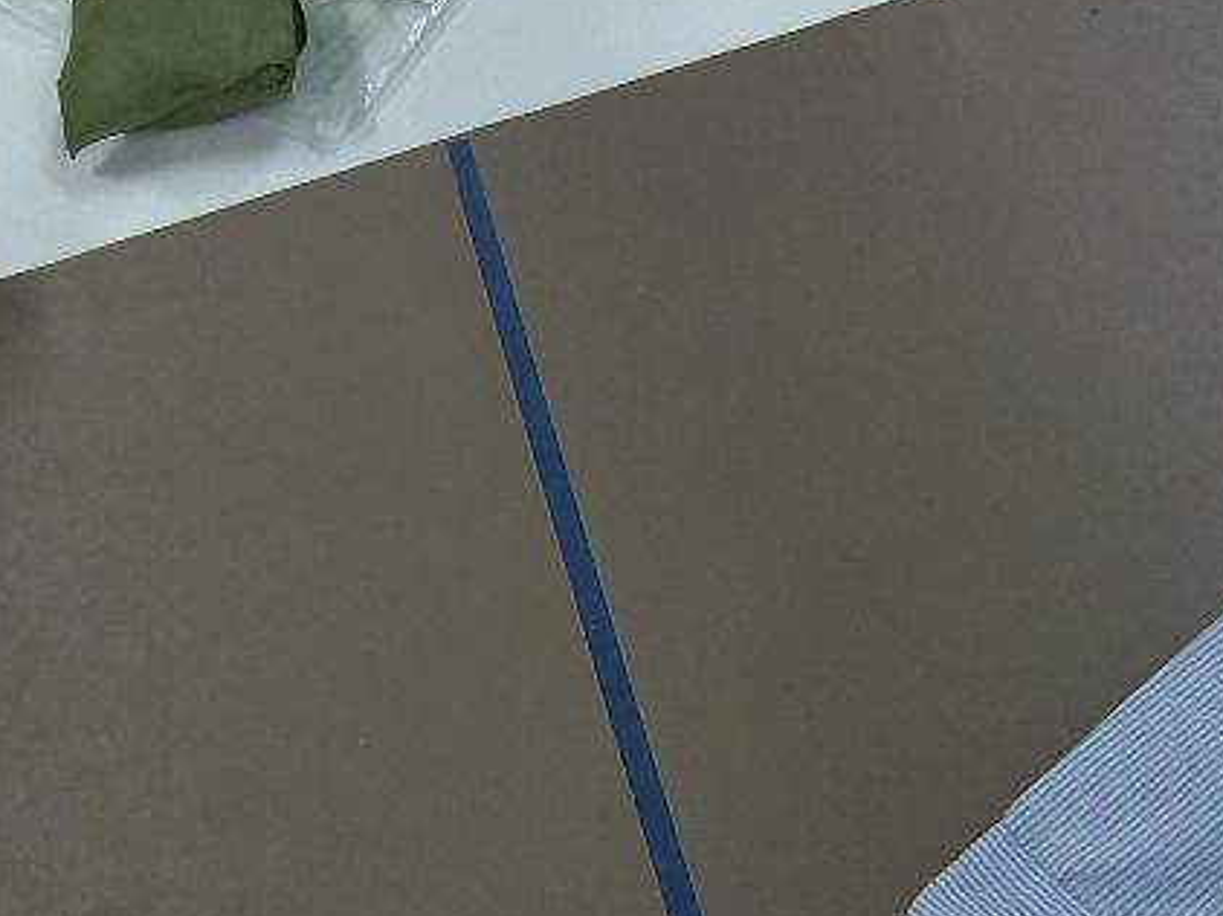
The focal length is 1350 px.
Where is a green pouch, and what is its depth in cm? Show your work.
Position in the image: (178, 33)
Opposite edges: (63, 72), (302, 0)
Apparent size = sqrt((302 - 63)^2 + (72 - 0)^2) = 250 px
Real size ≈ 12.8 cm
Depth = focal length * real size / apparent size = 1350 * 12.8 / 250 = 69.1 cm
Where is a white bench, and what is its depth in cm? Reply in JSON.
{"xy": [1, 175], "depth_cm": 69.9}
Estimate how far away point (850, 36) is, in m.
0.560
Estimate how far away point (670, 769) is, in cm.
43.7
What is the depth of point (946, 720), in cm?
43.6
